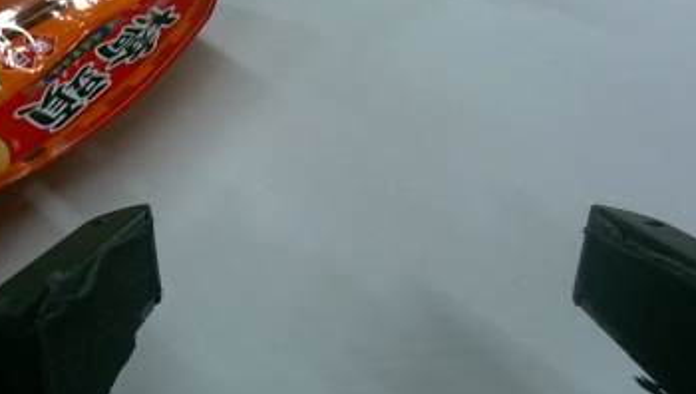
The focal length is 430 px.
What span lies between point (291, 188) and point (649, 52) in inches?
6.57

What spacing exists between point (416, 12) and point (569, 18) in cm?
7.0

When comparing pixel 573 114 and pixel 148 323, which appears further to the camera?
pixel 573 114

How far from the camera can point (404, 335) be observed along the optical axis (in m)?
0.131

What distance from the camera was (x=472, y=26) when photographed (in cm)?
19.7

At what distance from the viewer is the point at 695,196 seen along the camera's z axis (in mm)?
159

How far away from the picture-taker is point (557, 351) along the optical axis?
0.131m

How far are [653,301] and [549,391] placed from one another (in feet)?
0.216

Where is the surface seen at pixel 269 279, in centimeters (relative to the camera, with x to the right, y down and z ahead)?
(-2.5, 2.6, 13.7)

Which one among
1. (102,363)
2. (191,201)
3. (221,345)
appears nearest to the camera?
(102,363)

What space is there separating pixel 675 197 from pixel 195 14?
18.0cm

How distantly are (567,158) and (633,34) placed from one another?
0.081m

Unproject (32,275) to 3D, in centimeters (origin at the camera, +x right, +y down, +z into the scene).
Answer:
(-4.7, 1.2, 6.1)

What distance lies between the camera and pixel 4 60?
0.157 meters

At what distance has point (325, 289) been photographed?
13.6 centimetres

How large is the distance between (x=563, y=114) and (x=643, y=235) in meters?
0.111

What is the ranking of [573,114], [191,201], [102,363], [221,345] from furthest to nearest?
1. [573,114]
2. [191,201]
3. [221,345]
4. [102,363]

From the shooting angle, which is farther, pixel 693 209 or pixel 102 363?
pixel 693 209

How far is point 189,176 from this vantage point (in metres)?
0.153

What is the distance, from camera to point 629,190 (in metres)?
0.158

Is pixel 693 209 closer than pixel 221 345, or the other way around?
pixel 221 345

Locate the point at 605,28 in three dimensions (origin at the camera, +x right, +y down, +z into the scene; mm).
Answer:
(116, -76, 199)

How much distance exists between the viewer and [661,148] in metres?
0.168
